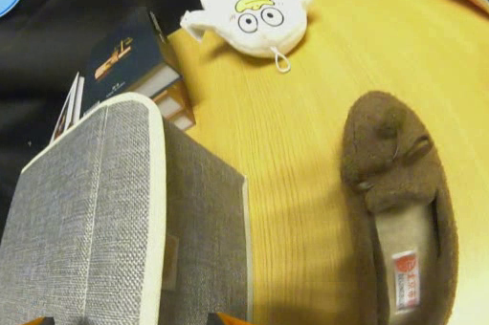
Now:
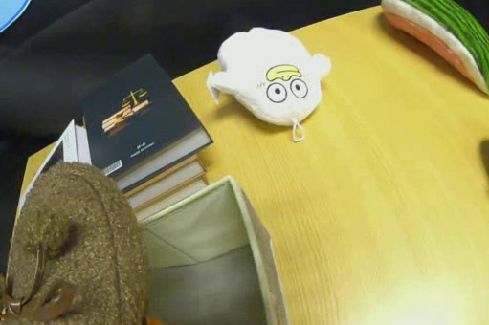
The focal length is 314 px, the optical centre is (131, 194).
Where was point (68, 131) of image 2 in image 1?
[74, 83]
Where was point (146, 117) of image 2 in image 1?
[126, 60]
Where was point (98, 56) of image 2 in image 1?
[109, 15]
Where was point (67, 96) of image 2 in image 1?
[83, 53]
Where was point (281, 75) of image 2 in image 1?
[251, 5]
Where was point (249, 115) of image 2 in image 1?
[234, 50]
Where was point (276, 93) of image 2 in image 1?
[247, 23]
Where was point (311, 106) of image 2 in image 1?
[291, 35]
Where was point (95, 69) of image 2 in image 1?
[109, 27]
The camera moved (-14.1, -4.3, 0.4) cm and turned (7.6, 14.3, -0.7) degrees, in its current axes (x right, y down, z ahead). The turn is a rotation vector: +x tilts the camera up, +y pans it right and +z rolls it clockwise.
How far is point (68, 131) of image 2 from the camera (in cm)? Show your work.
Match in image 1: (74, 83)
Lens distortion: too large to triangulate
Estimated depth ≈ 58.2 cm
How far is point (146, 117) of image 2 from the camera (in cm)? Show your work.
Match in image 1: (126, 60)
Lens distortion: too large to triangulate
Estimated depth ≈ 45.3 cm
